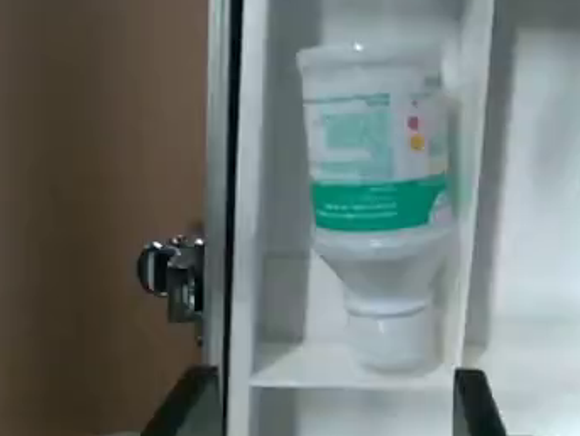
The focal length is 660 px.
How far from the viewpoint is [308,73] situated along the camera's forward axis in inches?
7.31

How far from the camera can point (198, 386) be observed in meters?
0.140

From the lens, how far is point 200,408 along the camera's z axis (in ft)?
0.448

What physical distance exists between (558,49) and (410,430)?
14.7 centimetres

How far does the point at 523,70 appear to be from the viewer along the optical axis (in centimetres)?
21.9

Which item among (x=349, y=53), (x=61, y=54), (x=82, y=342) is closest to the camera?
(x=349, y=53)

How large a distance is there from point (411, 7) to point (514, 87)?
0.153ft

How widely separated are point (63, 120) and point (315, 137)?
0.162 meters

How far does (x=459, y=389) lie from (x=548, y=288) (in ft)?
0.394

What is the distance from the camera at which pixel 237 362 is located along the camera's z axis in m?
0.203

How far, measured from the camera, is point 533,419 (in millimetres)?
234

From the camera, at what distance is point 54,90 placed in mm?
307

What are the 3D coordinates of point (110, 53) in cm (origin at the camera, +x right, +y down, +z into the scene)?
(-7.9, -7.4, 30.2)

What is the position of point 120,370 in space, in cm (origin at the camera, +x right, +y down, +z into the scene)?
(-8.0, 7.3, 33.1)

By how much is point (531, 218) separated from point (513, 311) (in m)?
0.035

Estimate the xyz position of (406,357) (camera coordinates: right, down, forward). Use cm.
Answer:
(3.6, 4.3, 20.2)

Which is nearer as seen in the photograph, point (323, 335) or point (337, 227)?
point (337, 227)

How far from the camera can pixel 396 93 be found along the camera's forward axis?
180 mm

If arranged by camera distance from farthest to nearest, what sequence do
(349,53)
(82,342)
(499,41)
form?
1. (82,342)
2. (499,41)
3. (349,53)

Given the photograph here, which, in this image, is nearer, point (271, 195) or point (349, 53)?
point (349, 53)

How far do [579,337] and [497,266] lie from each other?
0.139ft

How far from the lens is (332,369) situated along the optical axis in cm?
21.0

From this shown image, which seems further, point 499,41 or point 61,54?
point 61,54
